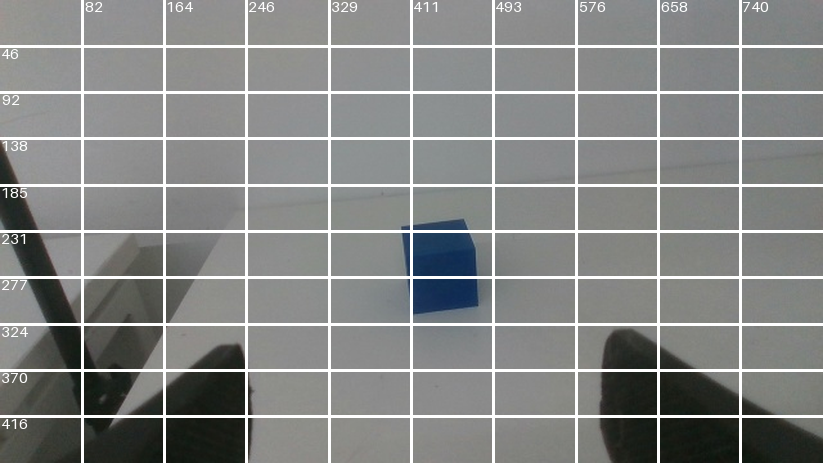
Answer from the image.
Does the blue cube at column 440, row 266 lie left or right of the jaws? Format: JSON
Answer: {"value": "right"}
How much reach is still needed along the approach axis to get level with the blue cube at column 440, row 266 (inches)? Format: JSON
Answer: {"value_in": 11.1}
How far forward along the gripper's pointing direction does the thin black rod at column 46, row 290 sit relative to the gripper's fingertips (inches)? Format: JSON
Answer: {"value_in": 10.5}
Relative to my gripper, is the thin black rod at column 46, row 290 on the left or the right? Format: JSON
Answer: {"value": "left"}
